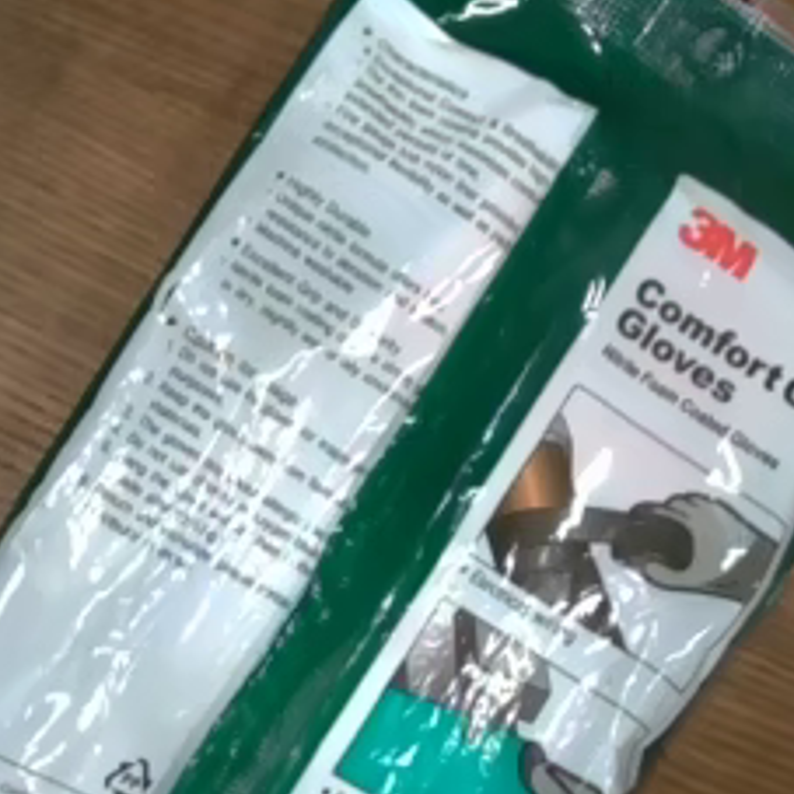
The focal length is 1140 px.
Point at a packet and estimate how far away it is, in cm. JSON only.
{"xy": [414, 557], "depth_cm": 21.4}
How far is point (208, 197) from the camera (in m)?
0.22
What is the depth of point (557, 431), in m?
0.22
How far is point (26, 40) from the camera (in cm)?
22.0
